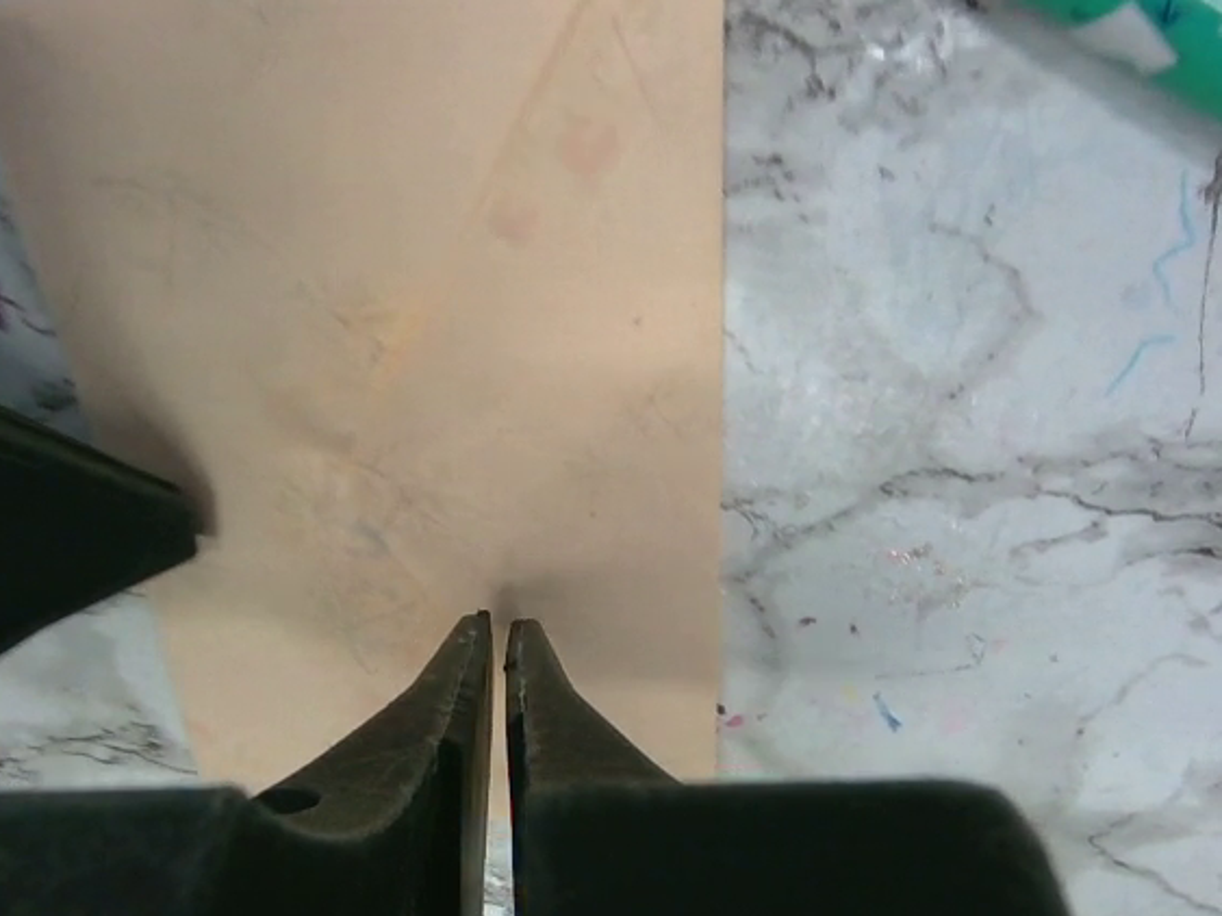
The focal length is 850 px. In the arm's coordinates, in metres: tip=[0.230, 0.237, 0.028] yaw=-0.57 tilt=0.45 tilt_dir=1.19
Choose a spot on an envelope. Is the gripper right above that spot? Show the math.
Envelope: at (376, 259)
Spot straight below the gripper: (510, 599)
Gap right in the image: about -0.019 m
Gap up in the image: about 0.063 m
Image right, in the arm's axes = (cos(yaw), sin(yaw)) = (cos(-0.57), sin(-0.57)) = (0.842, -0.540)
Image up, in the arm's axes = (-sin(yaw), cos(yaw)) = (0.540, 0.842)
Move = gap right * image right + gap up * image up = -0.019 * (0.842, -0.540) + 0.063 * (0.540, 0.842) = (0.018, 0.063) m
Goal = tip + move = (0.230, 0.237) + (0.018, 0.063) = (0.248, 0.300) m
Distance to move = sqrt(0.018^2 + 0.063^2) = 0.066 m
Lined up (within 0.02 m)? 0.066 >= 0.02, so no
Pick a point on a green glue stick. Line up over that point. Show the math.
Green glue stick: at (1166, 42)
Spot straight below the gripper: (510, 599)
Gap right in the image: about 0.085 m
Gap up in the image: about 0.090 m
Image right, in the arm's axes = (cos(yaw), sin(yaw)) = (cos(-0.57), sin(-0.57)) = (0.842, -0.540)
Image up, in the arm's axes = (-sin(yaw), cos(yaw)) = (0.540, 0.842)
Move = gap right * image right + gap up * image up = 0.085 * (0.842, -0.540) + 0.090 * (0.540, 0.842) = (0.120, 0.030) m
Goal = tip + move = (0.230, 0.237) + (0.120, 0.030) = (0.350, 0.267) m
Distance to move = sqrt(0.120^2 + 0.030^2) = 0.124 m
Lined up already (within 0.02 m)? 0.124 >= 0.02, so no
